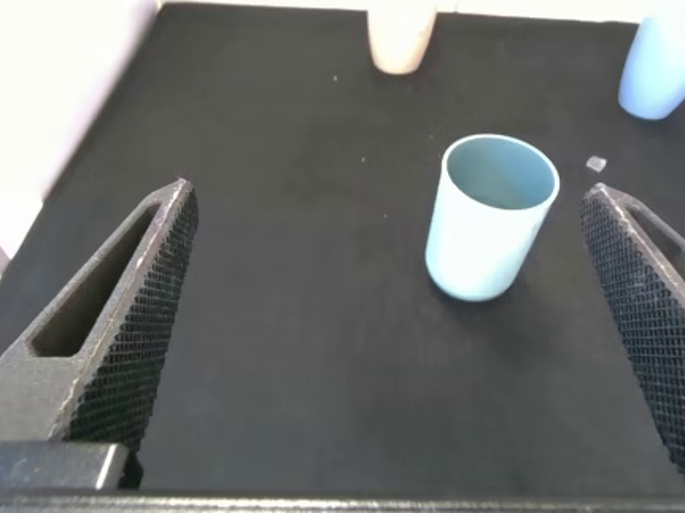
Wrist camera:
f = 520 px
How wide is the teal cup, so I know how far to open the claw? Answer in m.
0.066
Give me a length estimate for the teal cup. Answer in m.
0.112
